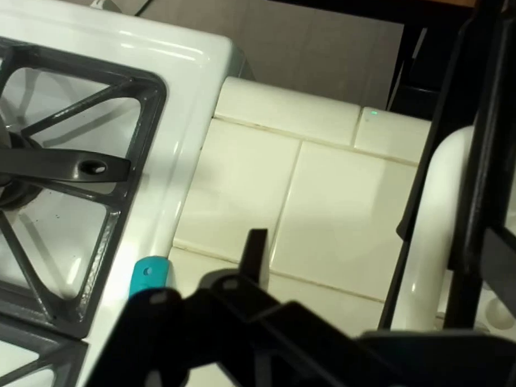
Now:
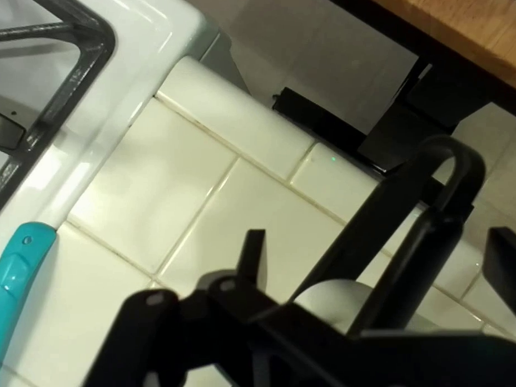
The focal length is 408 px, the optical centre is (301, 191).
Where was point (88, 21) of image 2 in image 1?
[138, 75]
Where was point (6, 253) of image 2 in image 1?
[133, 286]
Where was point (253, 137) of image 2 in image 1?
[308, 120]
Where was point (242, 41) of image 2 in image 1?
hidden
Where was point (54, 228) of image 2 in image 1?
[165, 256]
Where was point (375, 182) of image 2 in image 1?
[429, 121]
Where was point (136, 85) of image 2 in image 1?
[195, 114]
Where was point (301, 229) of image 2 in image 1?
[379, 183]
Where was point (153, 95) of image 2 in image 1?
[212, 117]
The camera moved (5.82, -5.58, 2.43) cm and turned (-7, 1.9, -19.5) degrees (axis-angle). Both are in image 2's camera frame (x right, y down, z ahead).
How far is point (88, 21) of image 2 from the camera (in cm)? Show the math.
Same point in image 1: (138, 75)
Lens distortion: small
Without the rotation = (138, 75) rotated by (7, -1.9, 19.5) degrees = (174, -36)
Parallax in x = 174 - 88 = 86 px
Pixels from centre = 174 - 301 = -127 px
Depth = (focal length * move right - pixels from centre * move ahead) / parallax = (408 * 5.82 - (-127) * 2.43) / 86 = (2374.56 - (-308.61)) / 86 = 2683.17 / 86 = 31.2 cm
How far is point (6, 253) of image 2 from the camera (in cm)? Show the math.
Same point in image 1: (133, 286)
Lens distortion: small
Without the rotation = (133, 286) rotated by (7, -1.9, 19.5) degrees = (105, 173)
Parallax in x = 105 - 6 = 99 px
Pixels from centre = 105 - 301 = -196 px
Depth = (focal length * move right - pixels from centre * move ahead) / parallax = (408 * 5.82 - (-196) * 2.43) / 99 = (2374.56 - (-476.28)) / 99 = 2850.84 / 99 = 28.8 cm
